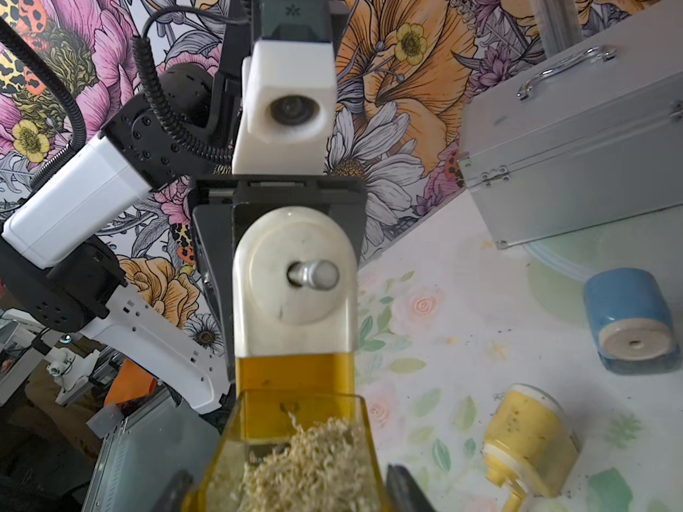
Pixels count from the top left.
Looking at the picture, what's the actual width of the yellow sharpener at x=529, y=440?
I'd estimate 3.0 inches.
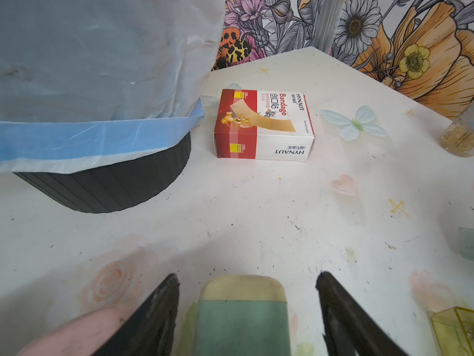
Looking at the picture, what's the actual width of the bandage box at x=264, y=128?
I'd estimate 5.2 inches.
